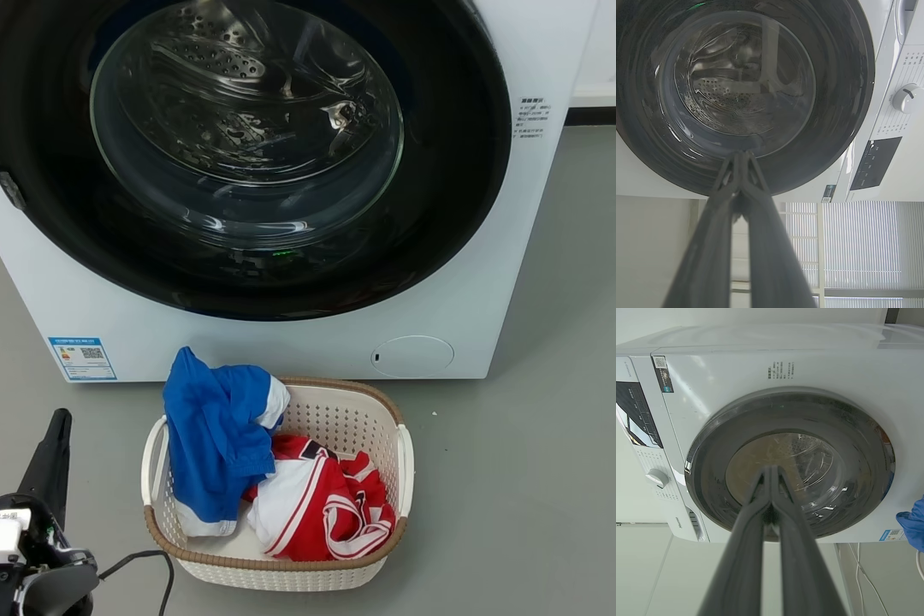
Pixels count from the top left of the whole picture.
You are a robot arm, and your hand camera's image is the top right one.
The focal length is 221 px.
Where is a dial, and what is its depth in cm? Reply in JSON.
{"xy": [907, 98], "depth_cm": 42.8}
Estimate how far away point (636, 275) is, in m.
0.993
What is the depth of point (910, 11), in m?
0.353
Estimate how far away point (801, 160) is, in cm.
48.1
